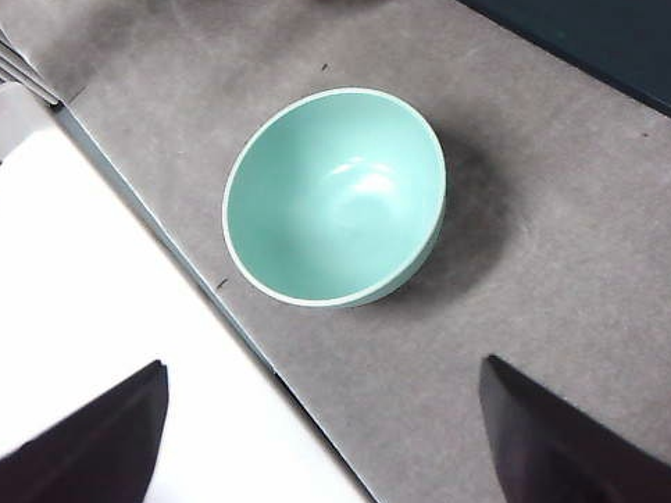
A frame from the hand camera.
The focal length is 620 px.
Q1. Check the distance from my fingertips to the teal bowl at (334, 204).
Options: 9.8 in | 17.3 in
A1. 9.8 in

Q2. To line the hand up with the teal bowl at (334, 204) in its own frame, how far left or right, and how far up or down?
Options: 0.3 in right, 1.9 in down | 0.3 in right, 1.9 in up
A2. 0.3 in right, 1.9 in down

